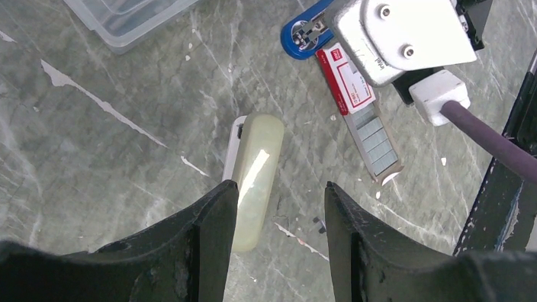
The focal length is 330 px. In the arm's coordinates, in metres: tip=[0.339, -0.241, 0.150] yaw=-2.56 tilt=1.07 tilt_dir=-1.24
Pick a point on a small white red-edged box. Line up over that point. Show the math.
Small white red-edged box: at (352, 89)
Going straight down, the gripper lands at: (217, 187)
Offset right in the picture ≈ 0.120 m
Offset up in the picture ≈ 0.095 m
Picture right, in the arm's axes = (cos(yaw), sin(yaw)) = (cos(-2.56), sin(-2.56)) = (-0.836, -0.549)
Picture up, in the arm's axes = (-sin(yaw), cos(yaw)) = (0.549, -0.836)
Move = offset right × picture right + offset up × picture up = 0.120 × (-0.836, -0.549) + 0.095 × (0.549, -0.836) = (-0.048, -0.145) m
Goal = tip + move = (0.339, -0.241) + (-0.048, -0.145) = (0.291, -0.386) m
Length of the move = √((-0.048)² + (-0.145)²) = 0.153 m
Lined up to begin with (within 0.02 m)? 0.153 ≥ 0.02, so no
